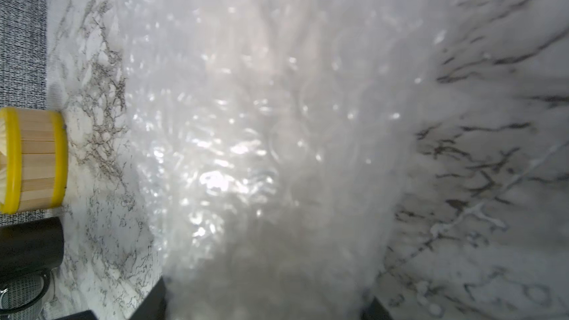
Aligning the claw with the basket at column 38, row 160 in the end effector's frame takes 13.3 inches left and 3.2 inches down.
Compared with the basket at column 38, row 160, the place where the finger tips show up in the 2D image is lower.
